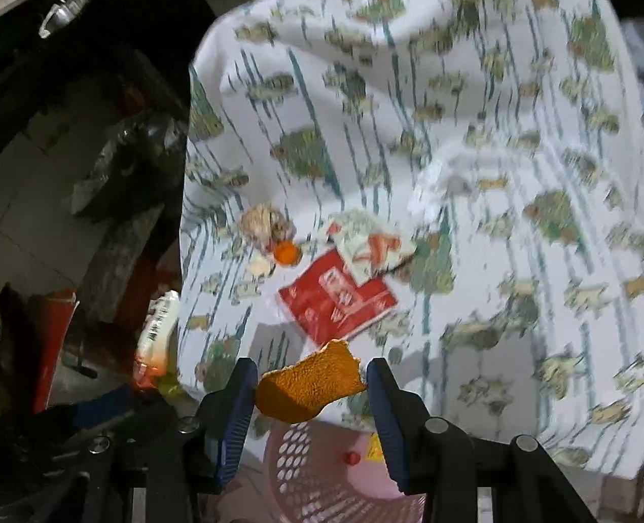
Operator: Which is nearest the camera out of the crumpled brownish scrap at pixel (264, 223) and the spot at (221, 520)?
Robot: Closer: the crumpled brownish scrap at pixel (264, 223)
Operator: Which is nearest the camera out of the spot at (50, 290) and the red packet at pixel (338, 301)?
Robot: Closer: the red packet at pixel (338, 301)
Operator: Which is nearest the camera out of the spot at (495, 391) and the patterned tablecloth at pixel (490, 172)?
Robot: Closer: the spot at (495, 391)
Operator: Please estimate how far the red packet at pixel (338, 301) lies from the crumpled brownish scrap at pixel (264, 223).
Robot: It's about 13.8 cm.
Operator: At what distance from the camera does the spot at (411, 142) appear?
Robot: About 32.0 cm from the camera.
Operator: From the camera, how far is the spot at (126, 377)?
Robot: Looks like 49.8 cm.
